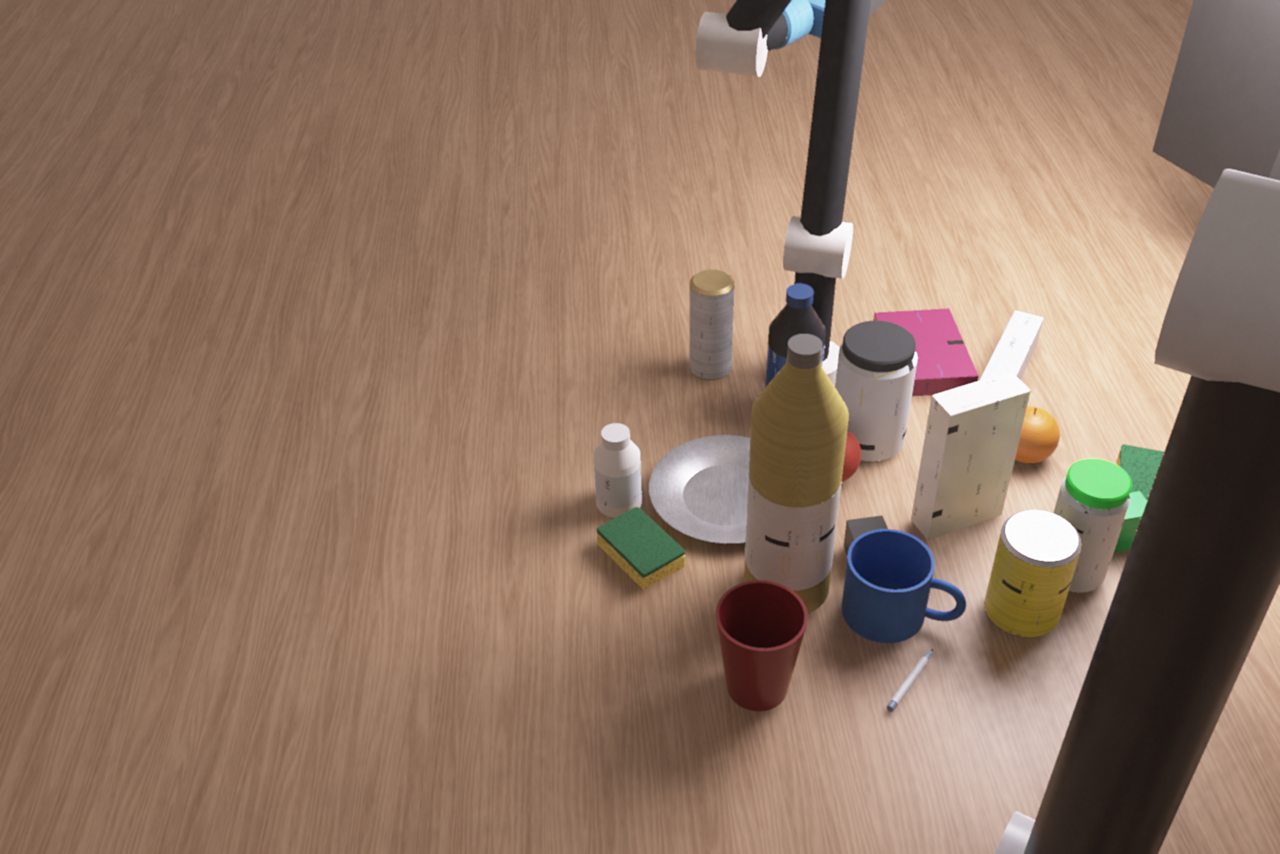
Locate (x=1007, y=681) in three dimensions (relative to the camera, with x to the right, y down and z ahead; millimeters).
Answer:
(351, 243, 1186)

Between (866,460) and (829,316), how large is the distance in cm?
18.0

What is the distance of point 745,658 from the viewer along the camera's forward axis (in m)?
1.105

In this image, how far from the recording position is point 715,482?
1398mm

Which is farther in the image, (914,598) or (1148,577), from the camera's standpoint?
(914,598)

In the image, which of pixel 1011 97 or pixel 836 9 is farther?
pixel 1011 97

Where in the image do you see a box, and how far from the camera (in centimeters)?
(968, 454), 126.3 centimeters

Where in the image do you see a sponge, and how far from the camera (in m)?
[640,547], 1.296 m

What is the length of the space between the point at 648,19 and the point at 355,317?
1.033m

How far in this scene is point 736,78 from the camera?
7.140 ft

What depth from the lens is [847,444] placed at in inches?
53.63

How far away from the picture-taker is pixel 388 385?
5.087 ft

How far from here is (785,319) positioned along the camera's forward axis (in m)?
1.390

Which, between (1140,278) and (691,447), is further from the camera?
(1140,278)

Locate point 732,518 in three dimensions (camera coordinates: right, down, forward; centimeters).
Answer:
(10.1, 10.0, 135.4)

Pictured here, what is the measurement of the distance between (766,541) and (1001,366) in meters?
0.458

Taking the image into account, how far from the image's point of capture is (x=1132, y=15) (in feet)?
7.667

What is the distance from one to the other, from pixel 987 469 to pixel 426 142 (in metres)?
1.141

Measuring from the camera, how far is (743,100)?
211.2 cm
